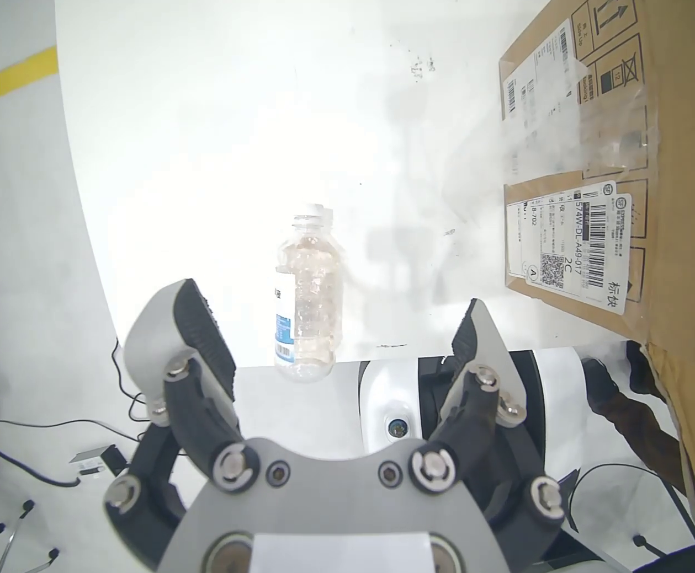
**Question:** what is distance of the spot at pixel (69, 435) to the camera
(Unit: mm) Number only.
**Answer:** 1103

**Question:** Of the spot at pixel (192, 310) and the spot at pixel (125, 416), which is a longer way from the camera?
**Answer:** spot at pixel (125, 416)

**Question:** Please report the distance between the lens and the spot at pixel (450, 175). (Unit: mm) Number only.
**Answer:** 282

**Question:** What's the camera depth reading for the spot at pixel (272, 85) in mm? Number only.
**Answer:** 269

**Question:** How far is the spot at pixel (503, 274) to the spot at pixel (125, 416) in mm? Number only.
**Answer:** 1522

